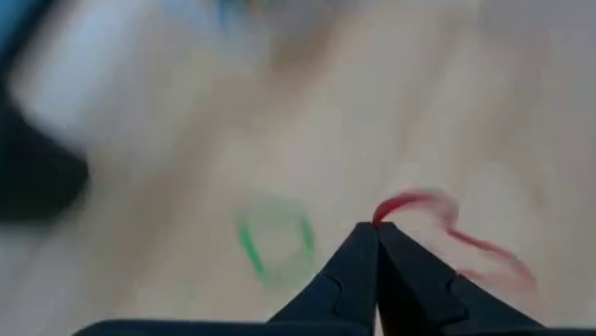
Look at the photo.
does the spot at pixel (534, 156) exceed 0.2 metres in distance from the camera Yes.
What's the distance from my viewpoint to the spot at pixel (389, 156) in m? 0.285 metres.
please estimate depth for the spot at pixel (438, 9)
I need it in m. 0.305 metres.
How far are the spot at pixel (497, 45) and the spot at pixel (534, 156) from each other in m? 0.088 metres.
Which of the spot at pixel (497, 45) and the spot at pixel (91, 220) is the camera farther from? The spot at pixel (91, 220).
I'm checking: the spot at pixel (415, 137) further than 0.1 metres from the camera? Yes.
Depth reading at the spot at pixel (330, 210) in m? 0.286 metres.
